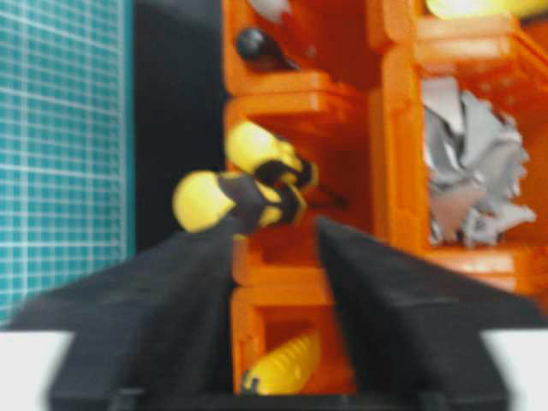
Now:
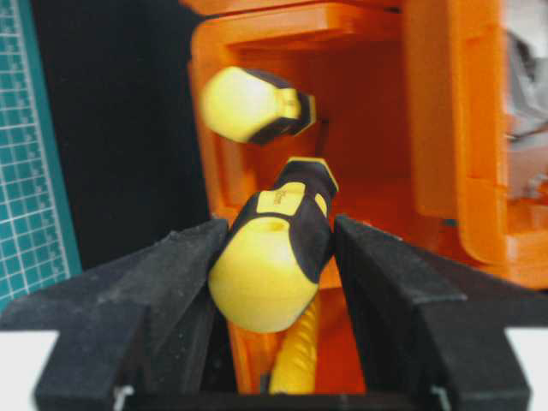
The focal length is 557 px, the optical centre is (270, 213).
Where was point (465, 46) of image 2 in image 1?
[396, 117]
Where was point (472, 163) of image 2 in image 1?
[399, 198]
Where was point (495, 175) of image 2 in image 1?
[414, 207]
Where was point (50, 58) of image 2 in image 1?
[141, 134]
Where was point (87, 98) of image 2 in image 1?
[163, 168]
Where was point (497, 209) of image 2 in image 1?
[414, 231]
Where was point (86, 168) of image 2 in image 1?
[153, 219]
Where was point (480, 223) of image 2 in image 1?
[403, 243]
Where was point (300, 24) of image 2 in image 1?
[299, 105]
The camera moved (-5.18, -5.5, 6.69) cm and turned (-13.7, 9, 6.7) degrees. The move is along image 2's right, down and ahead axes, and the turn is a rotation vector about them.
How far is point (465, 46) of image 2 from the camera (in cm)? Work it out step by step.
In image 1: (396, 117)
Lens distortion: small
Corrected for the turn = (396, 117) rotated by (13.7, -9, -6.7) degrees = (292, -35)
Disparity in x = 292 - 465 = -173 px
Pixels from centre = 292 - 270 = 22 px
Depth = (focal length * move right - pixels from centre * move ahead) / disparity = (557 * (-5.18) - 22 * 6.69) / (-173) = (-2885.26 - 147.18) / (-173) = -3032.44 / (-173) = 17.5 cm
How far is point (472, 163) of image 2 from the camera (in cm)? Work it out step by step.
In image 1: (399, 198)
Lens distortion: small
Corrected for the turn = (399, 198) rotated by (13.7, -9, -6.7) degrees = (302, 53)
Disparity in x = 302 - 472 = -170 px
Pixels from centre = 302 - 270 = 32 px
Depth = (focal length * move right - pixels from centre * move ahead) / disparity = (557 * (-5.18) - 32 * 6.69) / (-170) = (-2885.26 - 214.08) / (-170) = -3099.34 / (-170) = 18.2 cm
